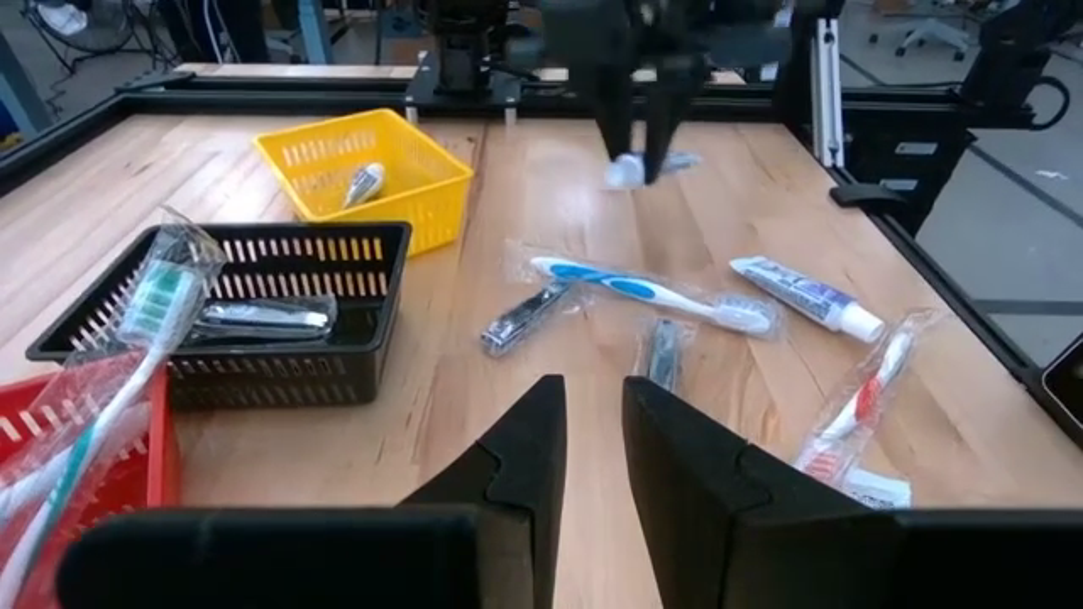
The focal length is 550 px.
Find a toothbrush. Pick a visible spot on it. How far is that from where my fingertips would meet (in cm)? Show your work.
Where the fingertips would meet: at (596, 405), depth ≈ 11.0 cm
Toothbrush: at (742, 315), depth ≈ 33.1 cm
Forward = object depth - fingertip depth = 33.1 - 11.0 = 22.1 cm
Right of the fingertips ≈ 10.9 cm
Down from the fingertips ≈ -1.5 cm
Distance = √(forward² + right² + down²) = √(22.1² + 10.9² + (-1.5)²) = 24.7 cm
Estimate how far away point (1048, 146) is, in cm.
260.8
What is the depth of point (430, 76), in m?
0.63
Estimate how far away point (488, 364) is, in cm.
31.1
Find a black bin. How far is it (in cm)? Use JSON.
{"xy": [291, 259], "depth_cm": 33.0}
